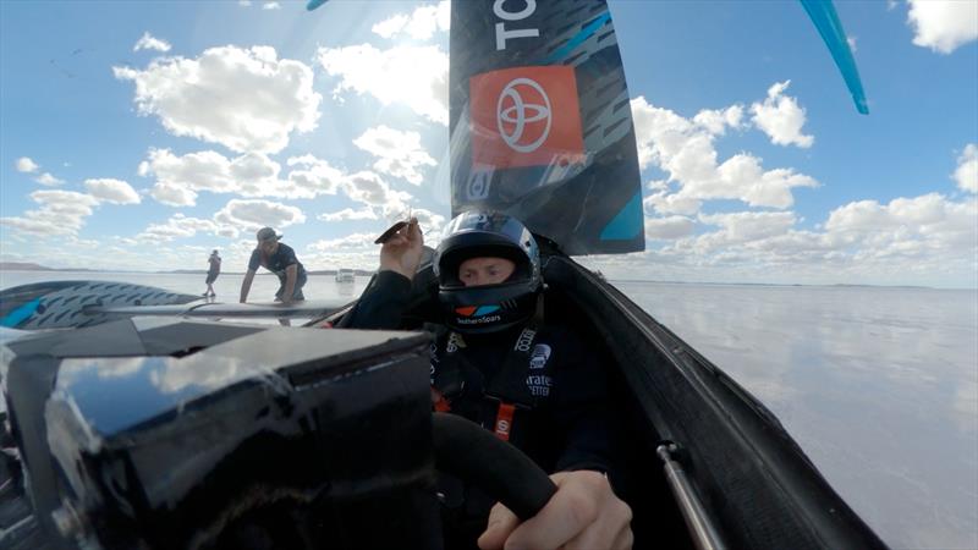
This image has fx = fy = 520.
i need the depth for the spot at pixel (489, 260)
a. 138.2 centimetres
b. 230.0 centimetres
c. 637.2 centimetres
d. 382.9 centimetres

a. 138.2 centimetres

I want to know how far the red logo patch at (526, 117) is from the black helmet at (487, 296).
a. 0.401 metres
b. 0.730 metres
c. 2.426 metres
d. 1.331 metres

d. 1.331 metres

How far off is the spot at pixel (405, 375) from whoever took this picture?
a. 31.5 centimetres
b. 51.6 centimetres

b. 51.6 centimetres

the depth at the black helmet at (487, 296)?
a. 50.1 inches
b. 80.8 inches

a. 50.1 inches

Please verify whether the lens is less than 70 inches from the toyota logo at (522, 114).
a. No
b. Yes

a. No

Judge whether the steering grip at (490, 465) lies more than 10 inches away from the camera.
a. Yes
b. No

a. Yes

